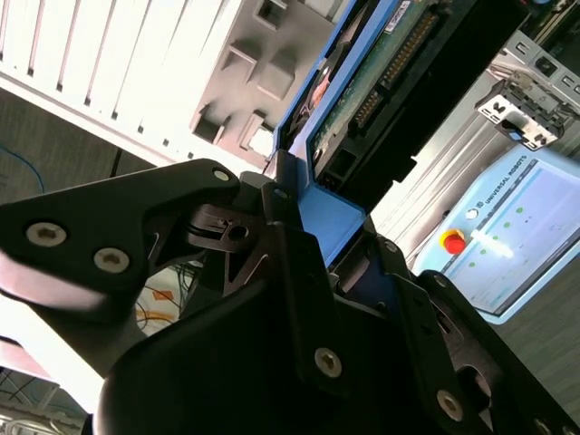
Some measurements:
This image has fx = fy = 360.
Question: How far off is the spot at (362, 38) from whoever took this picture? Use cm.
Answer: 14.8

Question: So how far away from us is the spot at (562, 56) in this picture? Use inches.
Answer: 16.7

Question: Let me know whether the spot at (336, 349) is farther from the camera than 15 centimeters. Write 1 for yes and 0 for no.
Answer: 0

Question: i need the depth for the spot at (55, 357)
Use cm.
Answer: 6.6

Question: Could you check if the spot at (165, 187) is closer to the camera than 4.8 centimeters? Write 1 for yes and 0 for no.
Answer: 0

